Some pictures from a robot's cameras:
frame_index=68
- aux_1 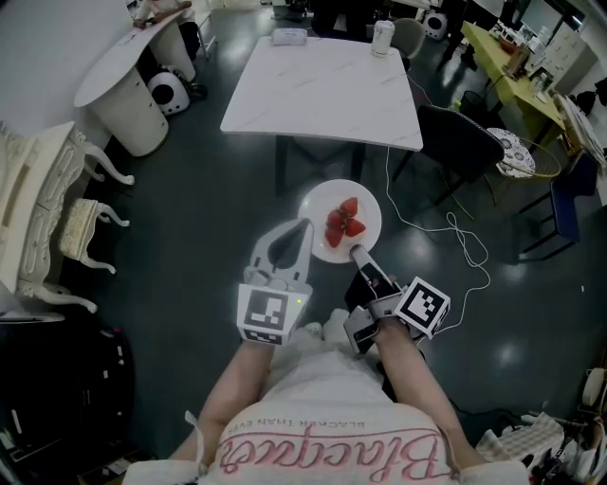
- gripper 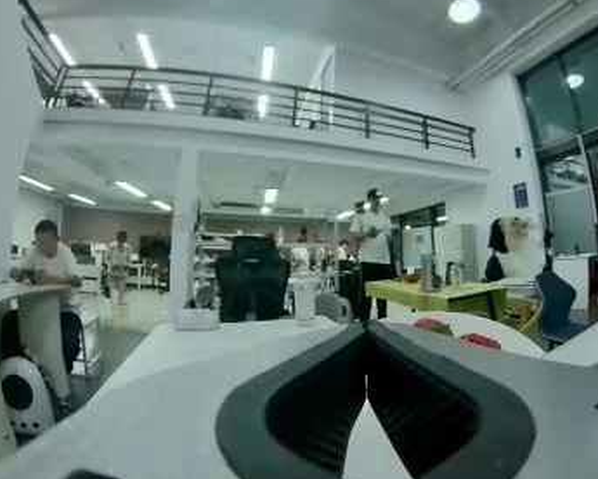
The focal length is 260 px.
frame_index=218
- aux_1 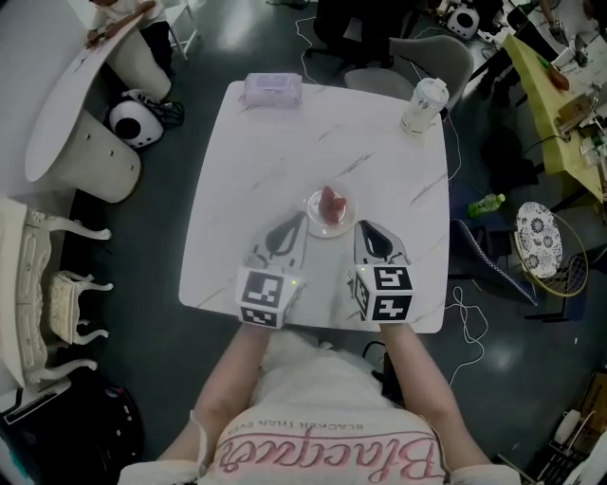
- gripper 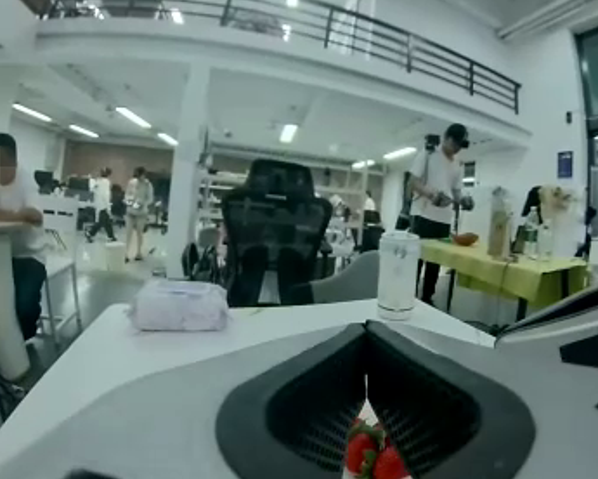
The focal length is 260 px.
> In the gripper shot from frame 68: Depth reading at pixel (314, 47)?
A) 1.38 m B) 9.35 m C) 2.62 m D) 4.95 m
D) 4.95 m
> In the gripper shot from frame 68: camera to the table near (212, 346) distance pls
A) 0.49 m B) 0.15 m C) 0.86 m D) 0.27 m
C) 0.86 m
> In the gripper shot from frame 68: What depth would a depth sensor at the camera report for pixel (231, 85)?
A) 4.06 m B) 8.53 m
A) 4.06 m
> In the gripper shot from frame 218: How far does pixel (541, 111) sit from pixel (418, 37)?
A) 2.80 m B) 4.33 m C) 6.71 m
A) 2.80 m
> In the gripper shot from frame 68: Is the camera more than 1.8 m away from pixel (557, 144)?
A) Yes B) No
A) Yes
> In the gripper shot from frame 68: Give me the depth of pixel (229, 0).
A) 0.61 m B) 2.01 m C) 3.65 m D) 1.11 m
C) 3.65 m
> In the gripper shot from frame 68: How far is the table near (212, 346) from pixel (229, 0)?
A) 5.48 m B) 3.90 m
A) 5.48 m
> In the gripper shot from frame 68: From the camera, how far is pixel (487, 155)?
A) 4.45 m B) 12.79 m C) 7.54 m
A) 4.45 m
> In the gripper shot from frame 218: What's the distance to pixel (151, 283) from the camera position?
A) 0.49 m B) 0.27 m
A) 0.49 m
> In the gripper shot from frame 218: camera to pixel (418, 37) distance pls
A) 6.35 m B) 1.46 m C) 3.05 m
C) 3.05 m
